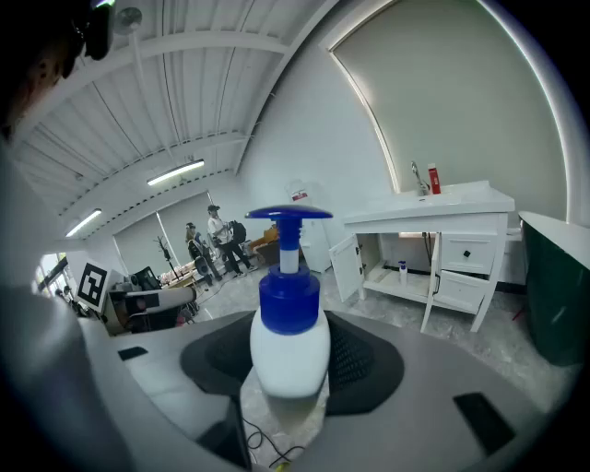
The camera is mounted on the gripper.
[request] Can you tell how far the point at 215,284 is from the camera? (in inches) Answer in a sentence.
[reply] The estimated depth of the point at 215,284 from the camera is 119.7 in.
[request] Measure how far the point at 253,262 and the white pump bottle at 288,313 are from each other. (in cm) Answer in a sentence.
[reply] The 3D distance between the point at 253,262 and the white pump bottle at 288,313 comes to 361.3 cm.
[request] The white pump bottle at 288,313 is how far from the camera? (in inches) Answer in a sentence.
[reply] The white pump bottle at 288,313 appears at a camera distance of 2.8 in.
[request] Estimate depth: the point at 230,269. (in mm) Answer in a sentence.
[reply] The distance from the camera to the point at 230,269 is 3526 mm.
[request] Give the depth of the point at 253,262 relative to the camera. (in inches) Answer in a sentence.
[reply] The camera sees the point at 253,262 at a depth of 137.9 in.
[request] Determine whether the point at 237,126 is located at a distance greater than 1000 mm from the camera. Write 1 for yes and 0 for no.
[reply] 1
